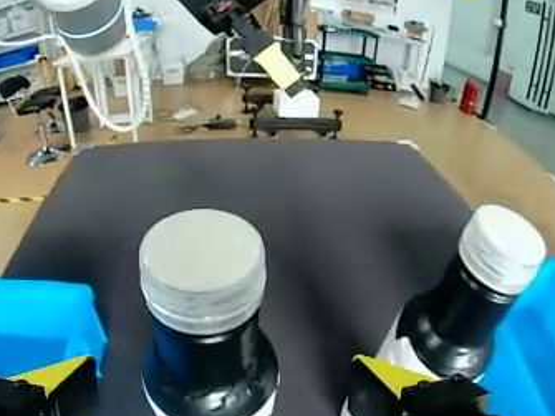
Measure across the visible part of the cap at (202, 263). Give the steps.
True span ~ 3.9 cm
Opposite edges: (202, 209), (202, 333)
Span in the image = 333 - 209 = 124 px
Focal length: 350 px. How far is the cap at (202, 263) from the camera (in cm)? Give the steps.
Depth = focal length * true span / span in the image = 350 * 3.9 / 124 = 11.0 cm
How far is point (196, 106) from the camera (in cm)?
296.5
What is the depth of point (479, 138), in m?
2.806
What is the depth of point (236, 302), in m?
0.098
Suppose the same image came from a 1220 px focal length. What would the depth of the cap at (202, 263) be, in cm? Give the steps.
Depth = focal length * true span / span in the image = 1220 * 3.9 / 124 = 38.4 cm
